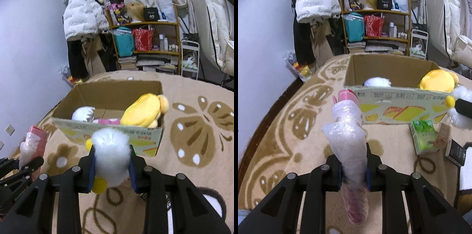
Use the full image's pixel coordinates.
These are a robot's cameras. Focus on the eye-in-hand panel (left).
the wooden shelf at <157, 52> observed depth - 953 millimetres
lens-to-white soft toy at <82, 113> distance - 252 millimetres
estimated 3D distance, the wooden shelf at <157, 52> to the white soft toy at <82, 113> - 1084 millimetres
